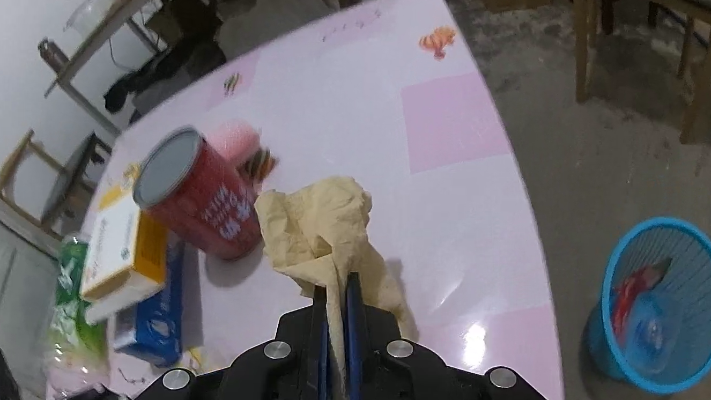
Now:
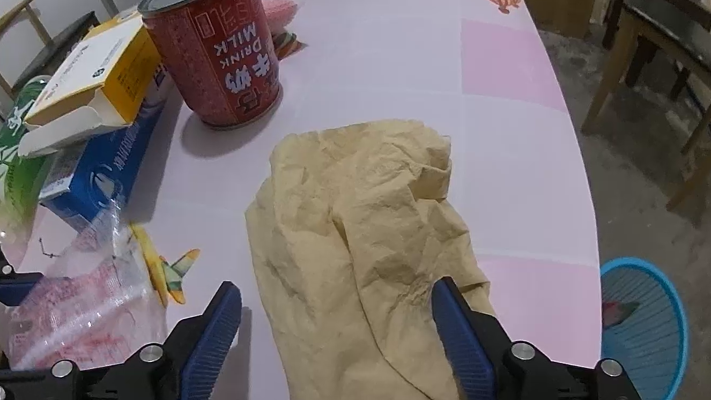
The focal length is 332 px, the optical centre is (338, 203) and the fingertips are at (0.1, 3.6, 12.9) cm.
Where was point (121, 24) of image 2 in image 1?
[126, 195]
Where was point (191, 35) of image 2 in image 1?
[181, 214]
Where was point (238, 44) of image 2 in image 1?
[218, 207]
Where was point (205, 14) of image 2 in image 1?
[184, 197]
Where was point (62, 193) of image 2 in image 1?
[131, 343]
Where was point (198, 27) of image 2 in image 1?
[183, 208]
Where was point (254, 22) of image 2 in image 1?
[223, 183]
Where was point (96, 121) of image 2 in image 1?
[138, 294]
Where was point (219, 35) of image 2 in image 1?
[201, 208]
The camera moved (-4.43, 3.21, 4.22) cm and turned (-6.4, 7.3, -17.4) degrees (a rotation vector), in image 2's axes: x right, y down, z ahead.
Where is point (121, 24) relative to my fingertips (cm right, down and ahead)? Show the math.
Same point in image 1: (126, 195)
Lens distortion: too large to triangulate
Estimated depth ≈ 16.0 cm
Right of the camera ≈ -14.3 cm
Down from the camera ≈ -11.8 cm
Offset = (right, down, depth) - fingertips = (-14.3, -11.8, 16.0) - (0.1, 3.6, 12.9) = (-14.4, -15.4, 3.1) cm
Between the fingers? no
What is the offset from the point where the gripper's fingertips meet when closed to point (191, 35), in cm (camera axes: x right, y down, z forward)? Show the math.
Same point in image 1: (181, 214)
Lens distortion: too large to triangulate
Estimated depth ≈ 12.6 cm
Right of the camera ≈ -6.7 cm
Down from the camera ≈ -7.7 cm
Offset = (right, down, depth) - fingertips = (-6.7, -7.7, 12.6) - (0.1, 3.6, 12.9) = (-6.8, -11.3, -0.3) cm
Between the fingers? no
